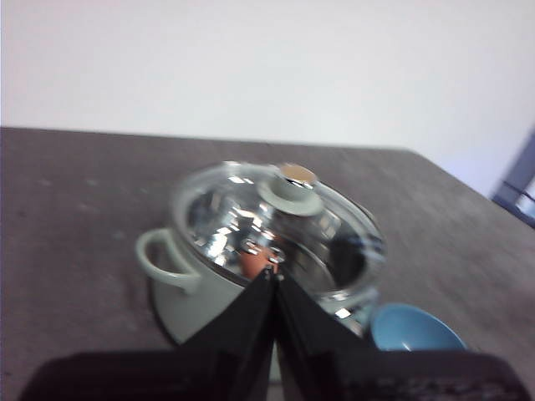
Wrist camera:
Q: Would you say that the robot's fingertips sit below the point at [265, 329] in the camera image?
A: No.
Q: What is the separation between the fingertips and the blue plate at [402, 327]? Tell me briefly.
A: The blue plate sits 15.3 inches from the gripper's fingertips.
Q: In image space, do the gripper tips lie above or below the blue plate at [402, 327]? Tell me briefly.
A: In the image, the gripper tips are above the blue plate at [402, 327].
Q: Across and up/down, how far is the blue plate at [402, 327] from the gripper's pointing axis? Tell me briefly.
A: You'd move 6.2 inches to the right and 9.3 inches down.
